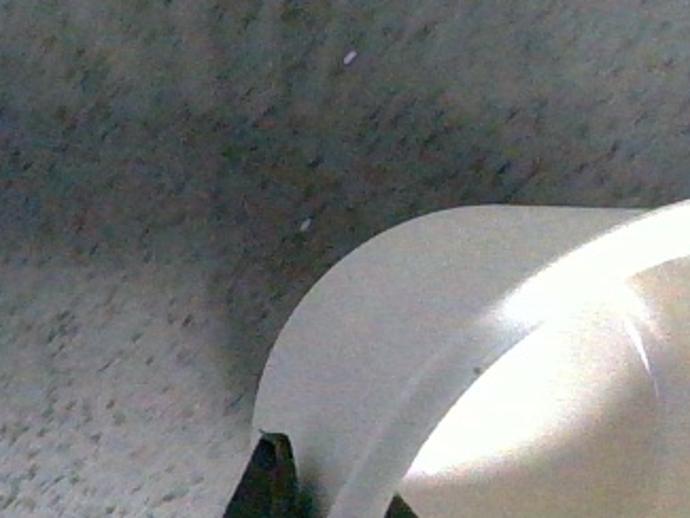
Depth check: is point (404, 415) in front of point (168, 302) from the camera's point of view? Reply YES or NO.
YES.
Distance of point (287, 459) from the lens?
About 3.6 in.
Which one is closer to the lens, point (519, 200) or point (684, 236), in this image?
Point (684, 236).
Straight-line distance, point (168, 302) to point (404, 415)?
About 5.0 in.
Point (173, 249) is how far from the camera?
About 7.6 in.
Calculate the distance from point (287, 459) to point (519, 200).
About 4.9 in.
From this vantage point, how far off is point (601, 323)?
About 6.9 in.
